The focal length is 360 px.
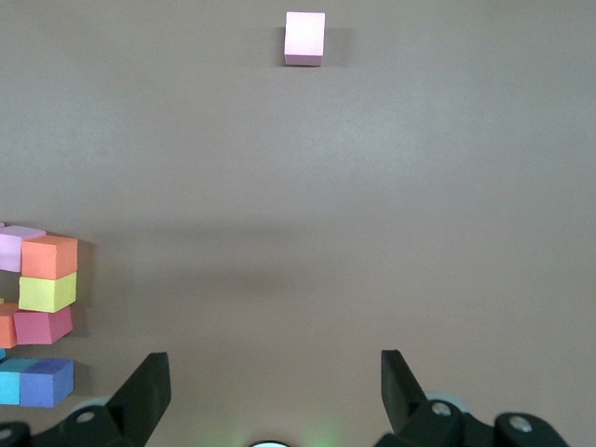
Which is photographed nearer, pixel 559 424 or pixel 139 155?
pixel 139 155

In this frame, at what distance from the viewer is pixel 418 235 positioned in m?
0.646

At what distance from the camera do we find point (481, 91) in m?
0.605

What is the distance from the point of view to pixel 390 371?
13.6cm

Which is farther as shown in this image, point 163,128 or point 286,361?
point 286,361

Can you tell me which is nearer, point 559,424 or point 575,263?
point 575,263

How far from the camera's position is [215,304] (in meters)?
0.677

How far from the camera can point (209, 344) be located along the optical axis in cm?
68.9

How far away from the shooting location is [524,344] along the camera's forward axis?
670 mm

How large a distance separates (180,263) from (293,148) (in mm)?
296

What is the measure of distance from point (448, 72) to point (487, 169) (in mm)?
180

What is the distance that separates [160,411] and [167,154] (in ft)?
1.855

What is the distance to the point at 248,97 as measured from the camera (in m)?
0.618

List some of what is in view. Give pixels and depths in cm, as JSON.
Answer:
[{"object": "loose light pink cube", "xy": [304, 38], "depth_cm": 54.2}]

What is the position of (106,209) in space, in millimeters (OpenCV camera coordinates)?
(-354, -27, 655)

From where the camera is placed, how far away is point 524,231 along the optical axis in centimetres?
63.9

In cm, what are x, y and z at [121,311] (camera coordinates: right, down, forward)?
(-34.1, 16.5, 68.4)

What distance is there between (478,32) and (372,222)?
1.177ft
